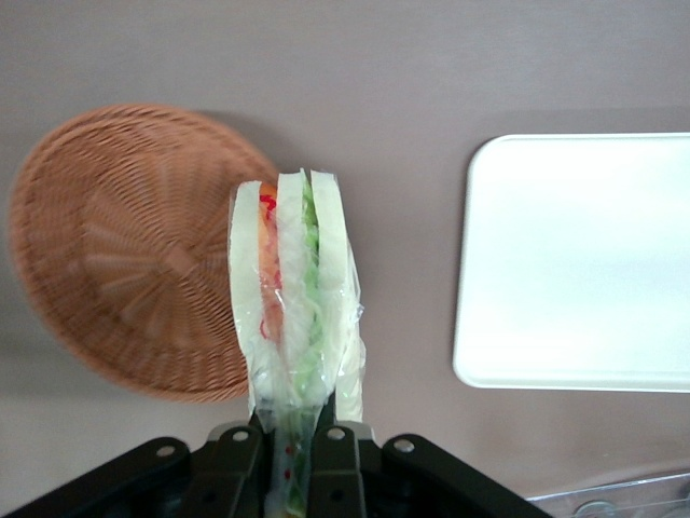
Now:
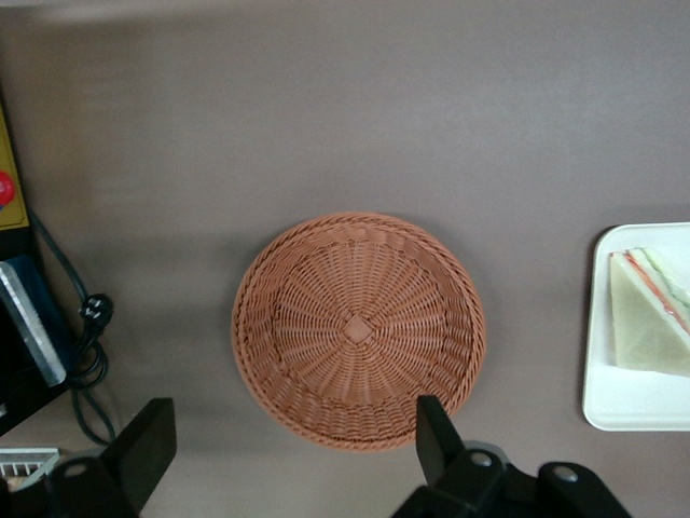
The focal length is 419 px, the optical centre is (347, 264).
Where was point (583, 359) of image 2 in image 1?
[456, 306]
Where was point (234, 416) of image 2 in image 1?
[60, 357]
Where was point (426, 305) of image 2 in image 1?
hidden
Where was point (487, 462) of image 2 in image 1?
on the gripper
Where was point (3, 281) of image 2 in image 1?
out of view
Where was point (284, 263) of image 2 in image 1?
[71, 174]
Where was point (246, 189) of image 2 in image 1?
[20, 72]
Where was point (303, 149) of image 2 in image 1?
[86, 16]
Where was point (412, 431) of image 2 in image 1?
[241, 382]
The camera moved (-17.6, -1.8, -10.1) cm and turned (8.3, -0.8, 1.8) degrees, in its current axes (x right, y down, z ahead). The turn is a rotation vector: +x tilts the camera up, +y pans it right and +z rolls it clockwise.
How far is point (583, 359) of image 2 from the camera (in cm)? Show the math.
Match in image 1: (456, 306)
Lens distortion: small
With the camera's turn undone = (456, 306) rotated by (-8.3, 0.8, -1.8) degrees = (467, 365)
Disparity in x = 467 - 583 = -116 px
Pixels from centre = 467 - 347 = 120 px
Depth = (focal length * move right - pixels from centre * move ahead) / disparity = (419 * (-17.6) - 120 * (-10.1)) / (-116) = (-7374.4 - (-1212)) / (-116) = -6162.4 / (-116) = 53.1 cm
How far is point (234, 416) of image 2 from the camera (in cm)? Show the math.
Match in image 1: (60, 357)
Lens distortion: small
With the camera's turn undone = (60, 357) rotated by (-8.3, 0.8, -1.8) degrees = (60, 431)
Disparity in x = 60 - 234 = -174 px
Pixels from centre = 60 - 347 = -287 px
Depth = (focal length * move right - pixels from centre * move ahead) / disparity = (419 * (-17.6) - (-287) * (-10.1)) / (-174) = (-7374.4 - 2898.7) / (-174) = -10273.1 / (-174) = 59.0 cm
